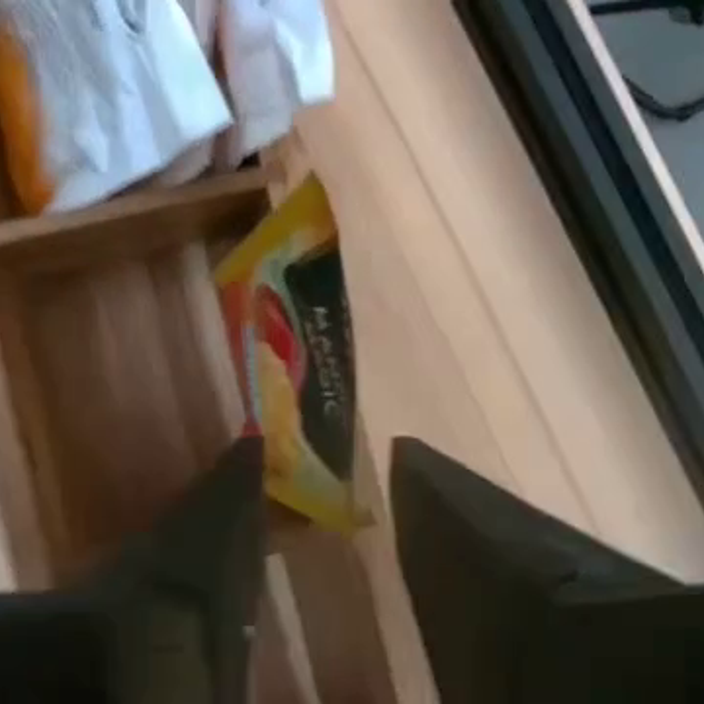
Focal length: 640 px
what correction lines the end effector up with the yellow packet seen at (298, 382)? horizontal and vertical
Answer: Left by 5 mm, up by 8 mm
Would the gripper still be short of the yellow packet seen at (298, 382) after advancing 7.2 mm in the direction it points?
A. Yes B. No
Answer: A
